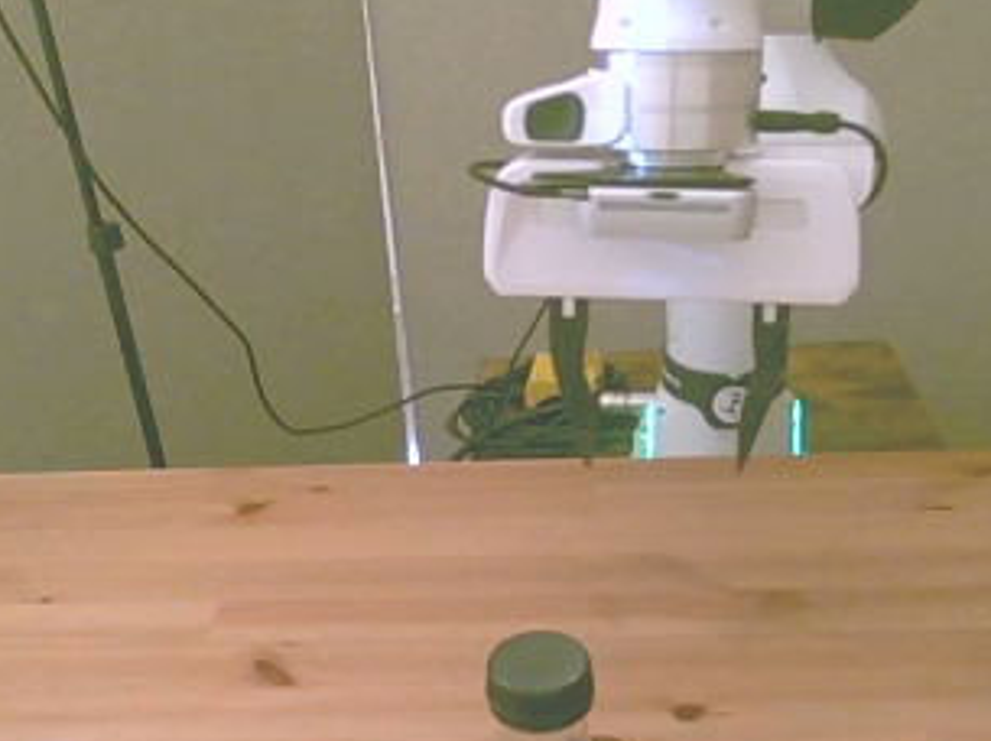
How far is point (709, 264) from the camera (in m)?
0.675
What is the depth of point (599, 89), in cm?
63.2
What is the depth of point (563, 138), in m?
0.647
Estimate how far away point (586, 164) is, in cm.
65.5
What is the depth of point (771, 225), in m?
0.662
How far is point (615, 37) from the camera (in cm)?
62.5
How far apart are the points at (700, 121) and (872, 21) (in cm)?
13.3
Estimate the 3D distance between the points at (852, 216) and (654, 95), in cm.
12.1
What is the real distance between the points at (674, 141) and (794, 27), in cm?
12.8
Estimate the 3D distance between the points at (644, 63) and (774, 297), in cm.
13.9
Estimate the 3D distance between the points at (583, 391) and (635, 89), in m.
0.168
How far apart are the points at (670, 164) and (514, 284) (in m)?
0.107
